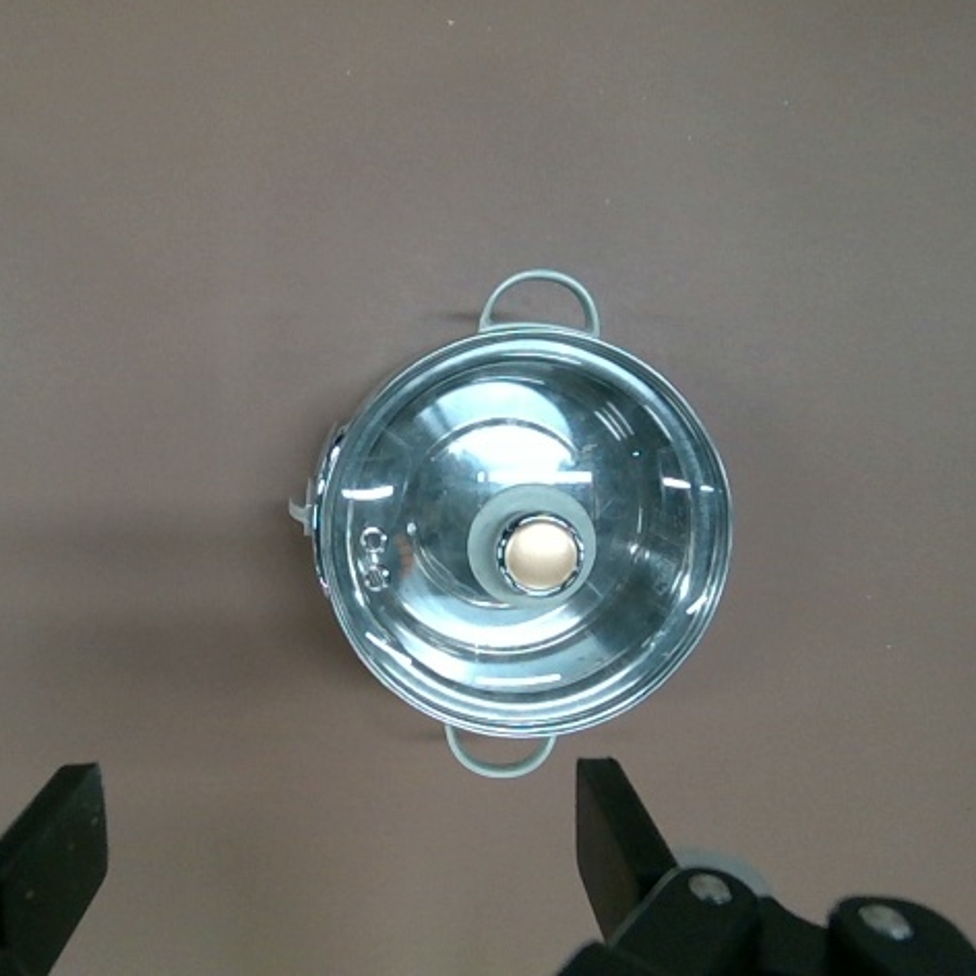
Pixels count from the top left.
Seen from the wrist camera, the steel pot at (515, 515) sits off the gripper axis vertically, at 0.010 m up.
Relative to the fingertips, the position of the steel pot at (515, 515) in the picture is higher.
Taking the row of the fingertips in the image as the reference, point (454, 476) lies above it.
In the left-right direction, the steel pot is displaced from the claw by 0.079 m to the right.
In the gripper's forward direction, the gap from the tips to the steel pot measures 0.273 m.
